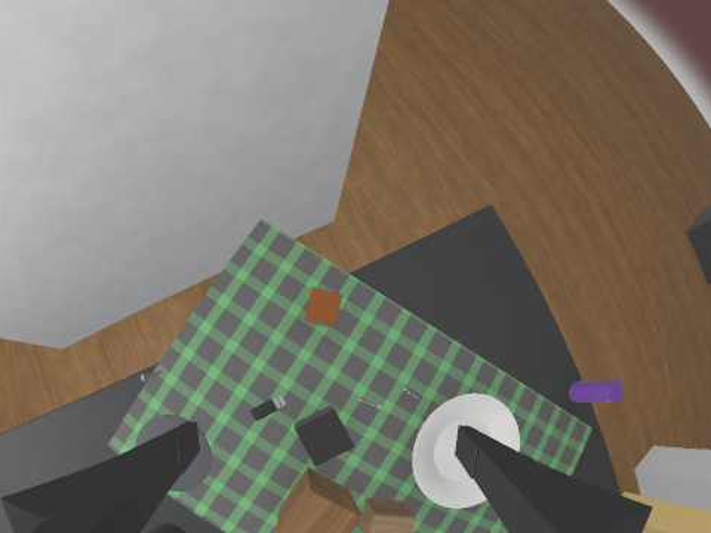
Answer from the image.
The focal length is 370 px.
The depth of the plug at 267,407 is 38.4cm.
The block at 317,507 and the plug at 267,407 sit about 13.3cm from each other.
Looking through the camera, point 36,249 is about 54.7cm away.
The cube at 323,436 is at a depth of 34.9cm.
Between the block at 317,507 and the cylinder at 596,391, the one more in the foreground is the block.
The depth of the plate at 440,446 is 40.4cm.
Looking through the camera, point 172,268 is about 101.0cm away.
